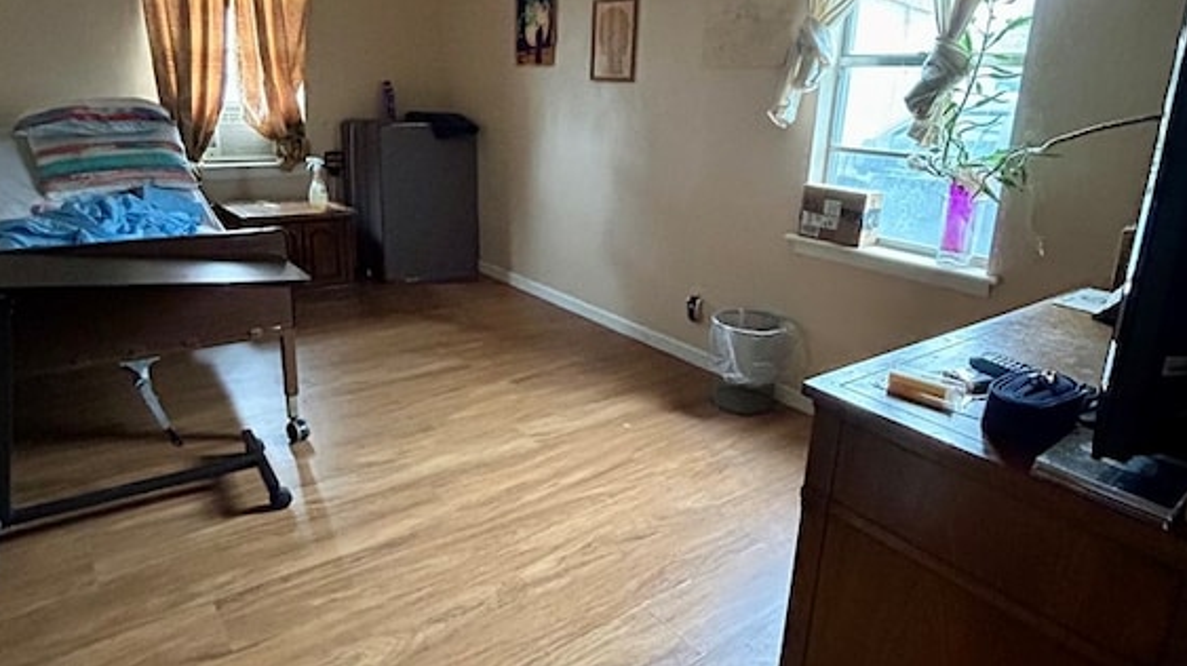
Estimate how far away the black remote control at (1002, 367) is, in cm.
118.2
